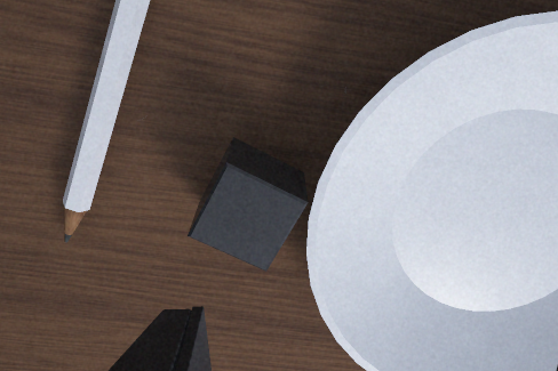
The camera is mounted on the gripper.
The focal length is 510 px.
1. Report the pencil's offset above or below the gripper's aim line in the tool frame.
Jog 25 mm up.
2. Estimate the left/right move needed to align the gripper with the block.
Maybe 28 mm left.
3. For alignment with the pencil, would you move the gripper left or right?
Should be left.
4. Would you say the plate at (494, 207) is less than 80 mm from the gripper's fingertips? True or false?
False
